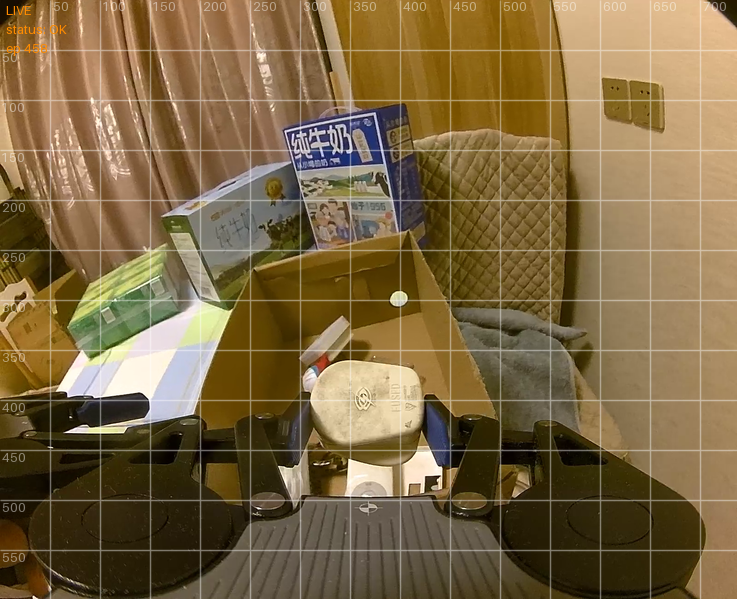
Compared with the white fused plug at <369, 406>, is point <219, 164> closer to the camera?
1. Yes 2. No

2

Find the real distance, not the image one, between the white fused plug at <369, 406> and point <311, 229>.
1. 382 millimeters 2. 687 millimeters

2

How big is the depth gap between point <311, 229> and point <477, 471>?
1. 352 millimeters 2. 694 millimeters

2

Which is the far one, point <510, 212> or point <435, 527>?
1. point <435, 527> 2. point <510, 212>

2

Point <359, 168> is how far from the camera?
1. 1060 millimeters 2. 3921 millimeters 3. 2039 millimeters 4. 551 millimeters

4

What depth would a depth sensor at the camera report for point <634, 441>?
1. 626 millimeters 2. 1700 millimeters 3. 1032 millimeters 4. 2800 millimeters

1

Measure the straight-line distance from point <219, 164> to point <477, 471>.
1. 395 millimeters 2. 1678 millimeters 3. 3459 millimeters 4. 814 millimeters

2

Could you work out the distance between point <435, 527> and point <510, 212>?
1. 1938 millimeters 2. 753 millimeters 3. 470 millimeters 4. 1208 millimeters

2

